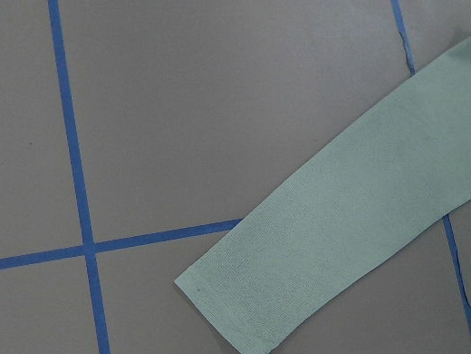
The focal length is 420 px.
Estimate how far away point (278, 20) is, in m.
0.49
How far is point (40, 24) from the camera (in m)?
0.43
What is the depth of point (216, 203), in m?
0.45
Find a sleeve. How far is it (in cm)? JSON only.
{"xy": [456, 126], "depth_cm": 52.1}
